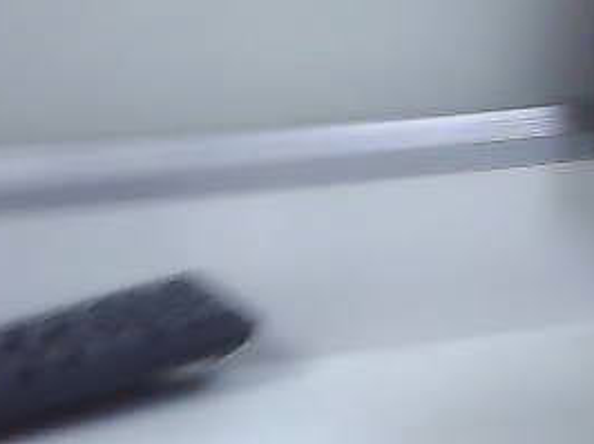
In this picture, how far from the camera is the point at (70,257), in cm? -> roughly 60.3 centimeters
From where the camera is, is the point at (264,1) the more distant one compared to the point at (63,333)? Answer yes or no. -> yes
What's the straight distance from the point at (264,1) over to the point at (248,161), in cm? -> roughly 9.3 centimeters
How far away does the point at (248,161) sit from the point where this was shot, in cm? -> roughly 60.3 centimeters
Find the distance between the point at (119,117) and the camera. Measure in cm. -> roughly 61.3 centimeters
